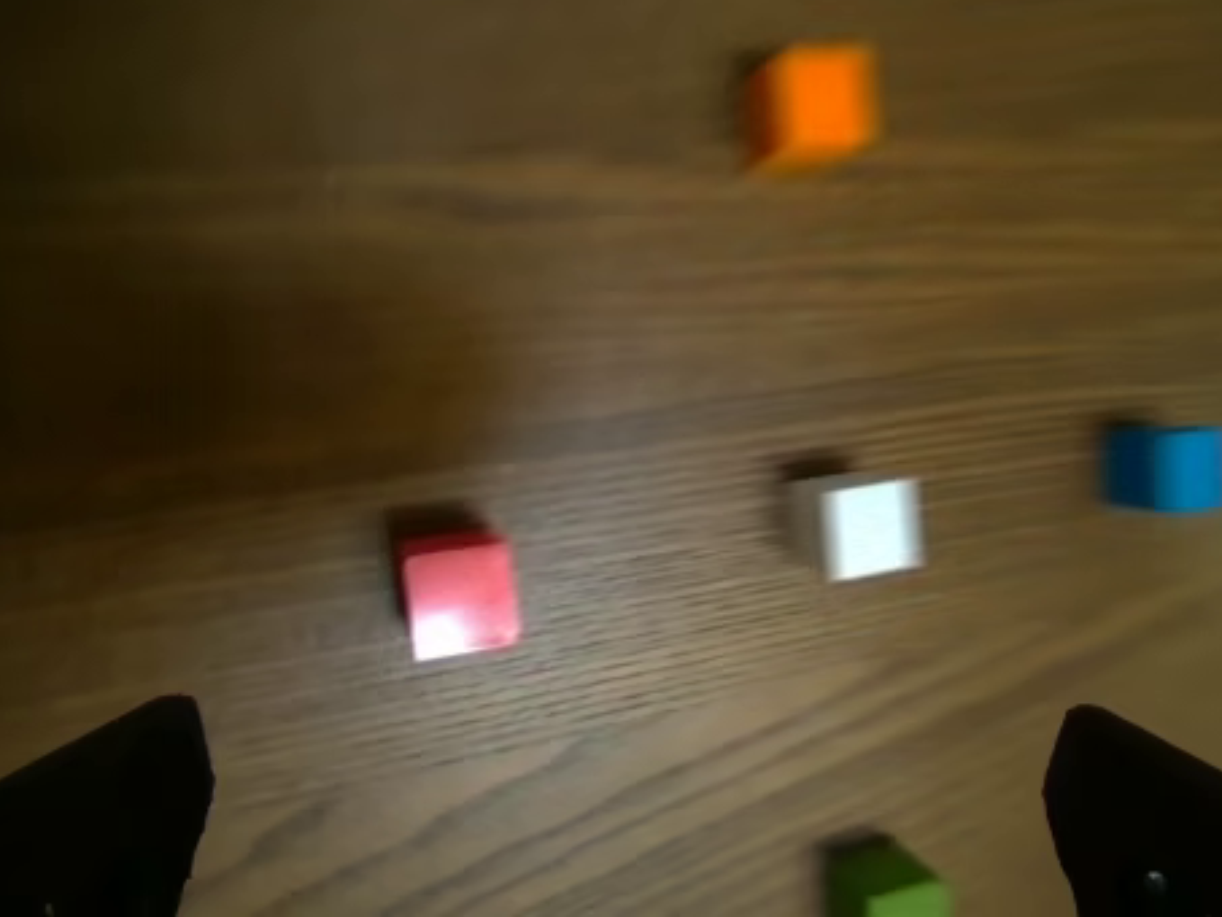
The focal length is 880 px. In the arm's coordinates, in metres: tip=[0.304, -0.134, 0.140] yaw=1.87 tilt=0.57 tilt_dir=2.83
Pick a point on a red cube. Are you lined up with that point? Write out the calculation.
Red cube: at (459, 575)
Spot straight below the gripper: (472, 571)
Offset right in the picture ≈ -0.003 m
Offset up in the picture ≈ -0.001 m
Picture right, in the arm's axes = (cos(yaw), sin(yaw)) = (cos(1.87), sin(1.87)) = (-0.295, 0.956)
Picture up, in the arm's axes = (-sin(yaw), cos(yaw)) = (-0.956, -0.295)
Move = offset right · picture right + offset up · picture up = -0.003 · (-0.295, 0.956) + (-0.001) · (-0.956, -0.295) = (0.002, -0.003) m
New position = tip + move = (0.304, -0.134) + (0.002, -0.003) = (0.306, -0.137) m
Distance to move = √(0.002² + (-0.003)²) = 0.004 m
Lined up (within 0.02 m)? 0.004 < 0.02, so yes
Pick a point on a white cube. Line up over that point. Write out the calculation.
White cube: at (856, 511)
Spot straight below the gripper: (472, 571)
Offset right in the picture ≈ 0.109 m
Offset up in the picture ≈ 0.014 m
Picture right, in the arm's axes = (cos(yaw), sin(yaw)) = (cos(1.87), sin(1.87)) = (-0.295, 0.956)
Picture up, in the arm's axes = (-sin(yaw), cos(yaw)) = (-0.956, -0.295)
Move = offset right · picture right + offset up · picture up = 0.109 · (-0.295, 0.956) + 0.014 · (-0.956, -0.295) = (-0.046, 0.100) m
New position = tip + move = (0.304, -0.134) + (-0.046, 0.100) = (0.258, -0.034) m
Distance to move = √((-0.046)² + 0.100²) = 0.110 m
Lined up before the move (within 0.02 m)? 0.110 ≥ 0.02, so no
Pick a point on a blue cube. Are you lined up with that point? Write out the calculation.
Blue cube: at (1166, 462)
Spot straight below the gripper: (472, 571)
Offset right in the picture ≈ 0.220 m
Offset up in the picture ≈ 0.027 m
Picture right, in the arm's axes = (cos(yaw), sin(yaw)) = (cos(1.87), sin(1.87)) = (-0.295, 0.956)
Picture up, in the arm's axes = (-sin(yaw), cos(yaw)) = (-0.956, -0.295)
Move = offset right · picture right + offset up · picture up = 0.220 · (-0.295, 0.956) + 0.027 · (-0.956, -0.295) = (-0.091, 0.202) m
New position = tip + move = (0.304, -0.134) + (-0.091, 0.202) = (0.213, 0.068) m
Distance to move = √((-0.091)² + 0.202²) = 0.222 m
Lined up (within 0.02 m)? 0.222 ≥ 0.02, so no
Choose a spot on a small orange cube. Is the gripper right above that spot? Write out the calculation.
Small orange cube: at (813, 84)
Spot straight below the gripper: (472, 571)
Offset right in the picture ≈ 0.089 m
Offset up in the picture ≈ 0.130 m
Picture right, in the arm's axes = (cos(yaw), sin(yaw)) = (cos(1.87), sin(1.87)) = (-0.295, 0.956)
Picture up, in the arm's axes = (-sin(yaw), cos(yaw)) = (-0.956, -0.295)
Move = offset right · picture right + offset up · picture up = 0.089 · (-0.295, 0.956) + 0.130 · (-0.956, -0.295) = (-0.151, 0.047) m
New position = tip + move = (0.304, -0.134) + (-0.151, 0.047) = (0.153, -0.087) m
Distance to move = √((-0.151)² + 0.047²) = 0.158 m
Lined up (within 0.02 m)? 0.158 ≥ 0.02, so no
